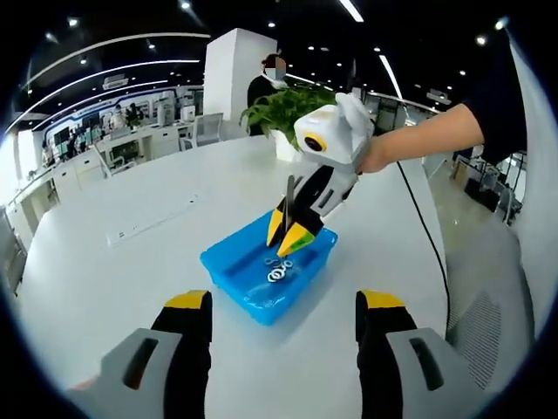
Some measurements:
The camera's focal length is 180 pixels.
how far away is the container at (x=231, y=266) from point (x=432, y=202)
Roughly 70.3 centimetres
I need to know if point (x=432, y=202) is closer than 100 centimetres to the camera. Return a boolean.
True
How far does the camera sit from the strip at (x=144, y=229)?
Roughly 32.0 centimetres
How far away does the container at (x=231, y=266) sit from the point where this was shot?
Roughly 26.5 centimetres
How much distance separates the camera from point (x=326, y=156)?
Roughly 20.0 centimetres
